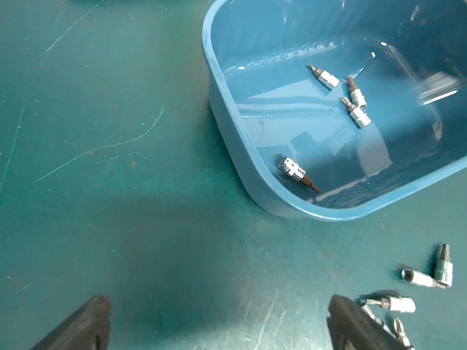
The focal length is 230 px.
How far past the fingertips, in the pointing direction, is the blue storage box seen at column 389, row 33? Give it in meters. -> 0.217
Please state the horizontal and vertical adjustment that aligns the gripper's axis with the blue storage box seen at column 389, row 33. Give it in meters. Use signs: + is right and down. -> 0.177, -0.109
